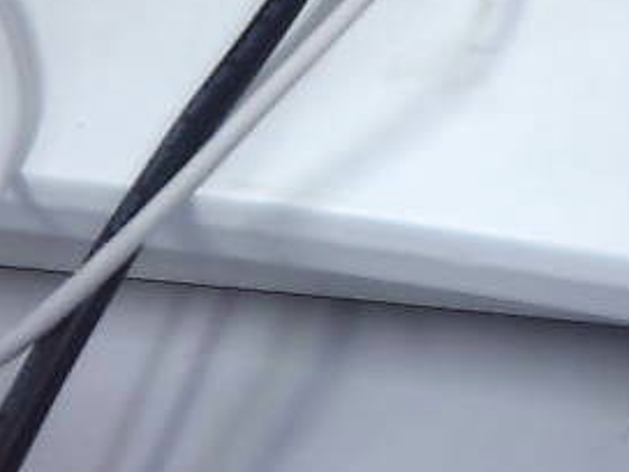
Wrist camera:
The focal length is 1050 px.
How far into the scene is the point at 153,406, counting from the camera? In centimetres, please. 20.6 cm
Estimate the distance between the camera and the point at 151,401. In centimetres, please. 20.7 cm
What is the depth value of the point at 426,375? In centimetres, please. 19.8 cm
The point at 160,417 nearer to the lens than the point at 604,153? no
How far off is the point at 521,128 from whoever took this picture? In centimetres, please. 17.6 cm
